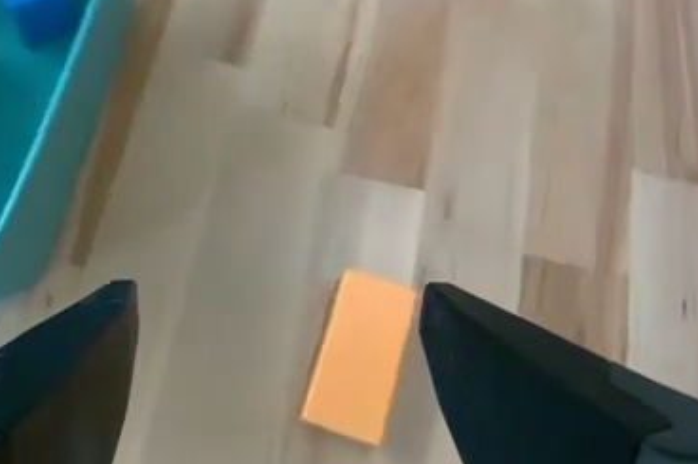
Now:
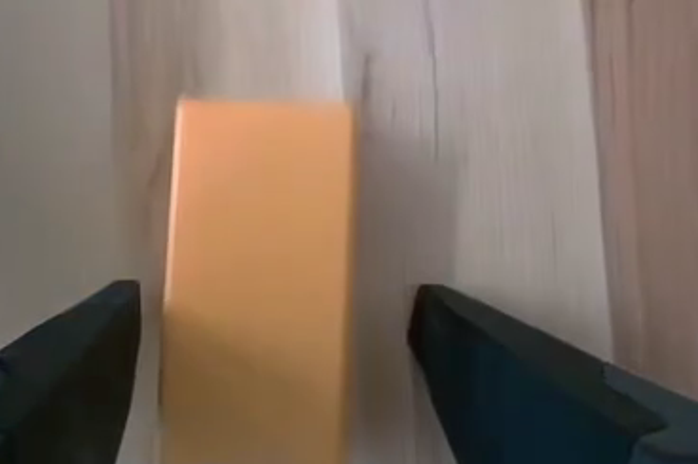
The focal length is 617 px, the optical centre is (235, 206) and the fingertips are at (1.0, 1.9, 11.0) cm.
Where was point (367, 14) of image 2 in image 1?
[427, 255]
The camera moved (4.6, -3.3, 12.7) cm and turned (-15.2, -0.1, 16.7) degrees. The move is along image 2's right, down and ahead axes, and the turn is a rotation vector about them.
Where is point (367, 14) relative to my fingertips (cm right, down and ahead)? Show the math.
Match in image 1: (427, 255)
Lens distortion: too large to triangulate
Depth by eye ≈ 10.5 cm
Right of the camera = (x − centre x) × depth ÷ focal length = (367 − 235) × 10.5 ÷ 617 = 2.2 cm
Down from the camera = (y − centre y) × depth ÷ focal length = (14 − 206) × 10.5 ÷ 617 = -3.3 cm
Offset = (right, down, depth) − fingertips = (2.2, -3.3, 10.5) − (1.0, 1.9, 11.0) = (1.2, -5.2, -0.5) cm
Between the fingers? no
